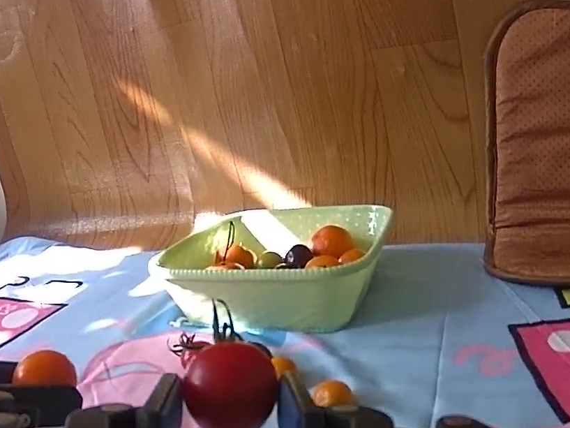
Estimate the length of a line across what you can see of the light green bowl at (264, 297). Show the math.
True size ≈ 15.2 cm
Edges: (150, 274), (375, 267)
Size in pixels = √((375 - 150)² + (274 - 267)²) = 225 px
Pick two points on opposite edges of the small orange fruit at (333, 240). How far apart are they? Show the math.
True size ≈ 3.6 cm
Edges: (311, 237), (354, 244)
Size in pixels = √((354 - 311)² + (244 - 237)²) = 44 px
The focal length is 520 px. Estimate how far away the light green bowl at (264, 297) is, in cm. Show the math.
Depth = focal length × true size / size in pixels = 520 × 15.2 / 225 = 35.1 cm
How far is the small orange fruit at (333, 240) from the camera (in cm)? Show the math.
Depth = focal length × true size / size in pixels = 520 × 3.6 / 44 = 42.5 cm
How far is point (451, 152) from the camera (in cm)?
45.8
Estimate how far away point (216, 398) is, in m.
0.12
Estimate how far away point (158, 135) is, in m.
0.57
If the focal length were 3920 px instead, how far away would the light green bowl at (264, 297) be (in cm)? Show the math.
Depth = focal length × true size / size in pixels = 3920 × 15.2 / 225 = 264.8 cm
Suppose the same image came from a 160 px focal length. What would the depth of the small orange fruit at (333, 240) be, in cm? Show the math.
Depth = focal length × true size / size in pixels = 160 × 3.6 / 44 = 13.1 cm
